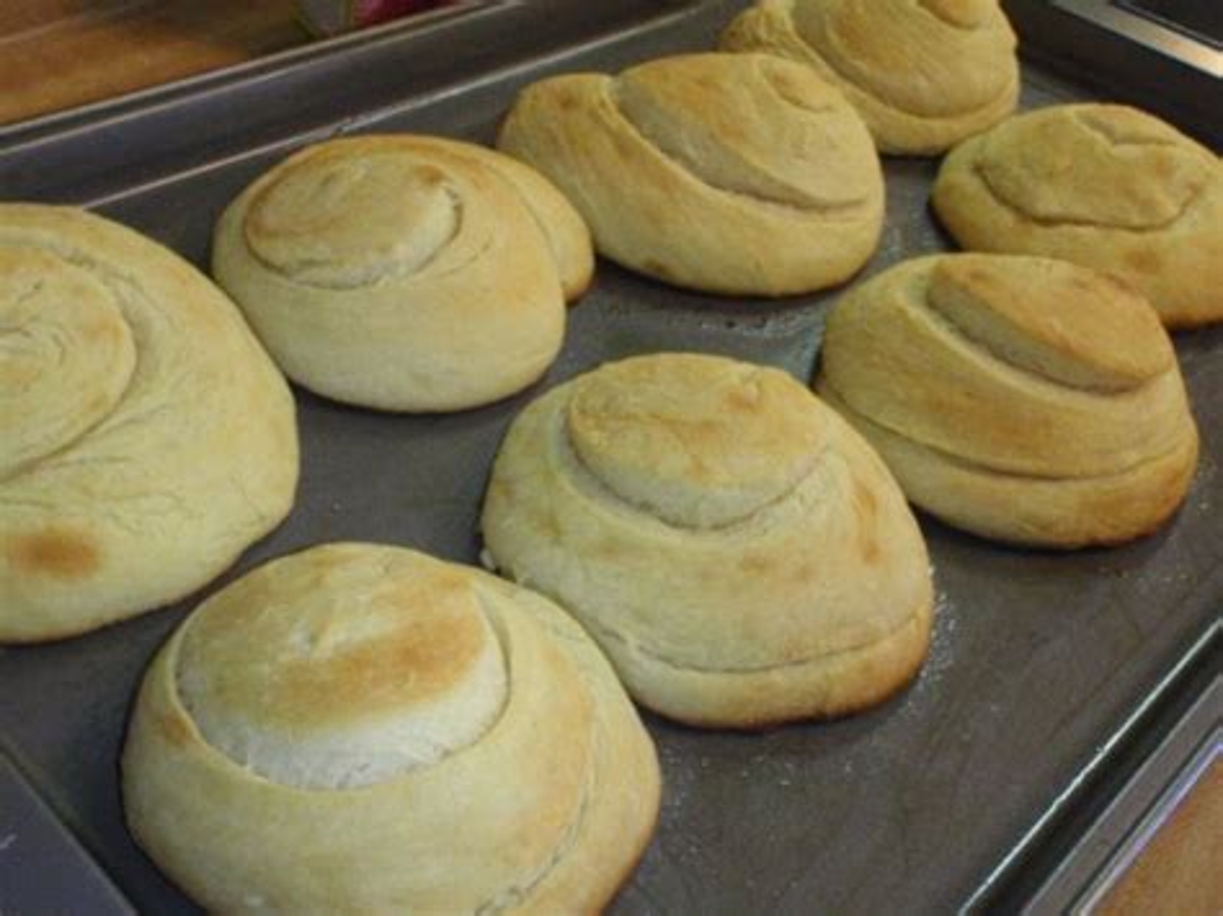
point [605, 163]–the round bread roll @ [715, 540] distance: 13.7 centimetres
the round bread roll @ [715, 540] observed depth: 43.9 centimetres
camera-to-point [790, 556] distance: 44.0 centimetres
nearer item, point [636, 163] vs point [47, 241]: Point [47, 241]
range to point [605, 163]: 53.7 centimetres
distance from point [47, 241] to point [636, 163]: 15.7 centimetres
